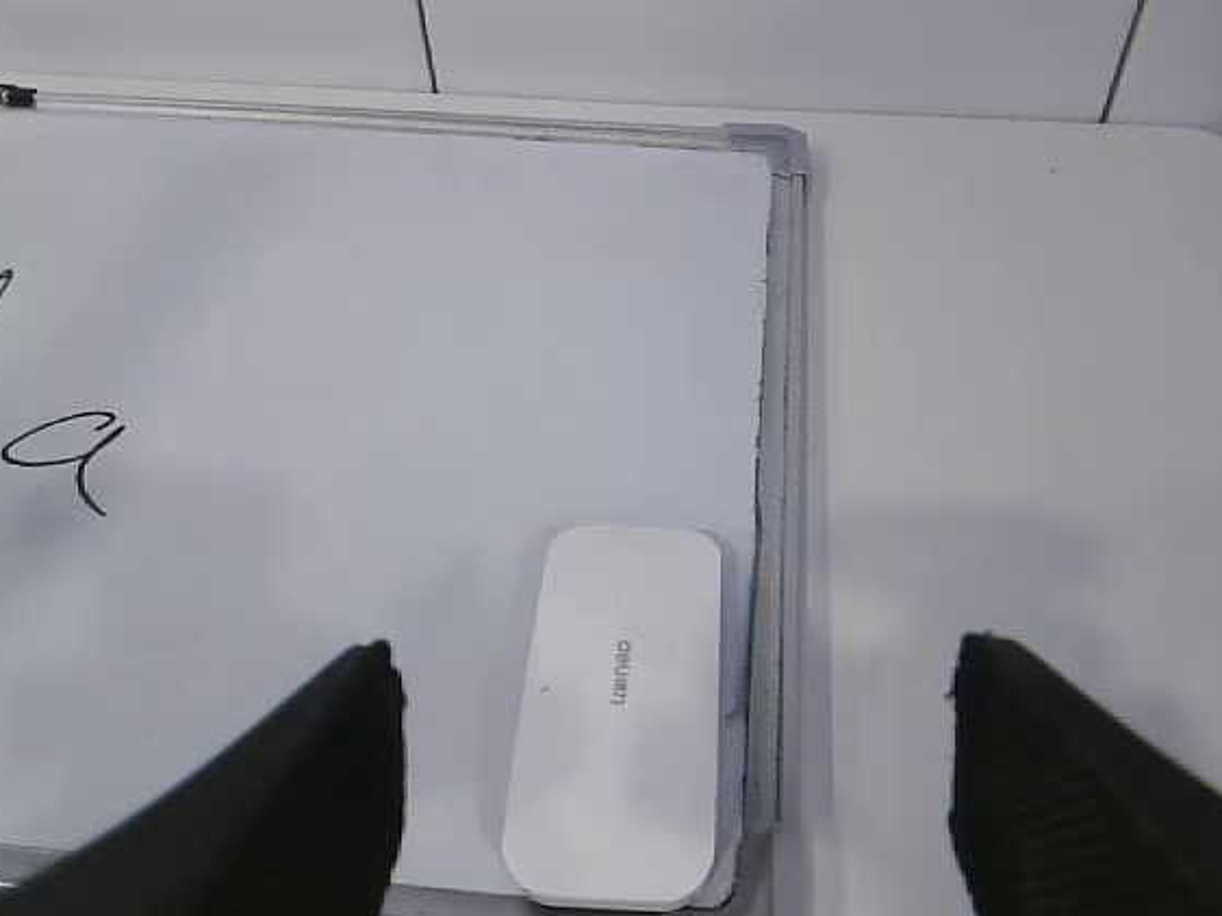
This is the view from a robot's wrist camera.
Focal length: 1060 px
The real-world width of the eraser is close to 0.06 m.
